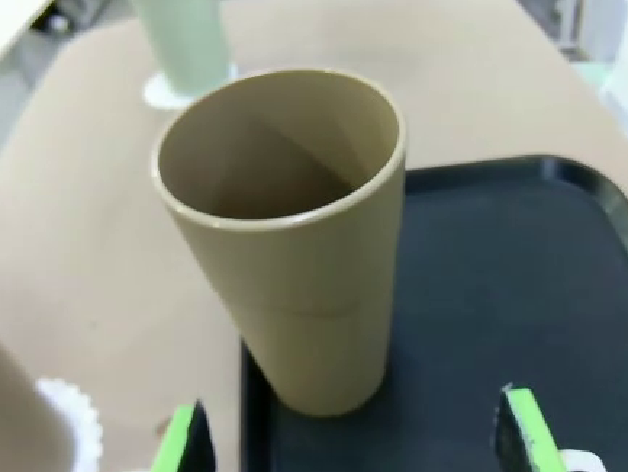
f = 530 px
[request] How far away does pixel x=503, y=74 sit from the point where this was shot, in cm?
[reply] Somewhere near 45.8 centimeters.
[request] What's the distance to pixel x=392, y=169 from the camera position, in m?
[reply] 0.155 meters, roughly.
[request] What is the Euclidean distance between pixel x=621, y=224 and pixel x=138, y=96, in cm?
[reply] Roughly 46.0 centimeters.
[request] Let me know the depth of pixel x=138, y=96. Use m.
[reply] It's 0.519 meters away.
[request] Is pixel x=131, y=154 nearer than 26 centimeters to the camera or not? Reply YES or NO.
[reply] NO.
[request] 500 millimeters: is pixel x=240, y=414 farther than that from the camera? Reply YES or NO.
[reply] NO.
